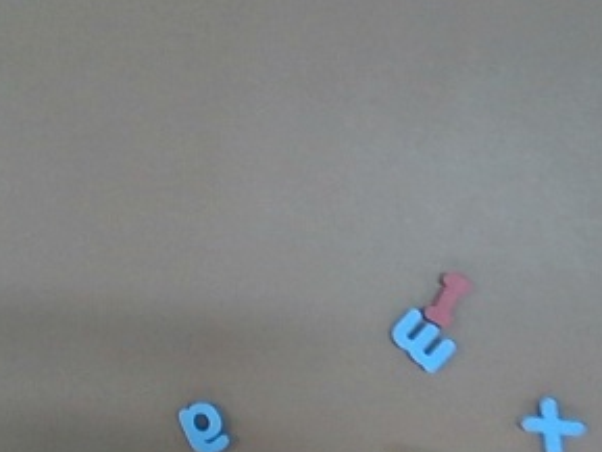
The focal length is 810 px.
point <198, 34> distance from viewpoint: 51 centimeters
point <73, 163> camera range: 51 centimeters
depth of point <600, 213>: 49 centimeters
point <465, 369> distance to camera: 49 centimeters
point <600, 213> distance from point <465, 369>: 13 centimeters
